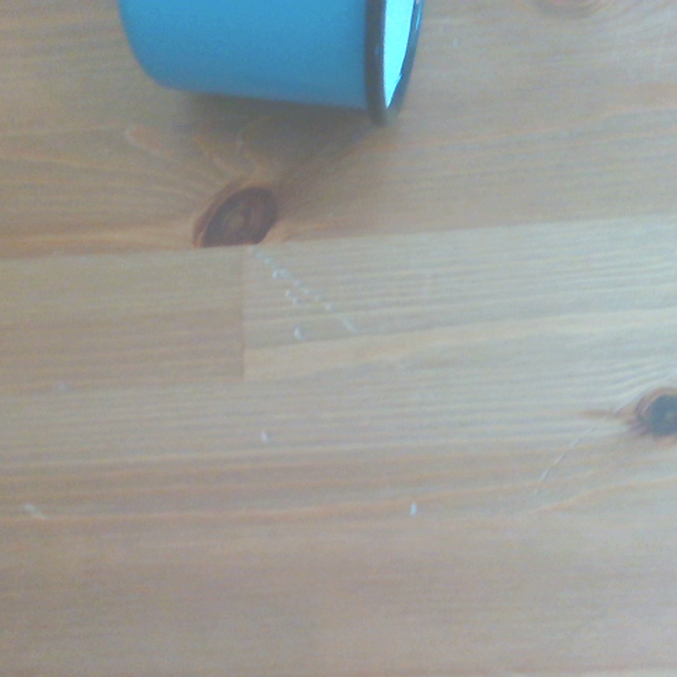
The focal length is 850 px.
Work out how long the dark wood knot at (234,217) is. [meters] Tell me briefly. The estimated length of the dark wood knot at (234,217) is 0.026 meters.
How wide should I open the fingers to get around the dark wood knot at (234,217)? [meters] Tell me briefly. The estimated width of the dark wood knot at (234,217) is 0.019 meters.
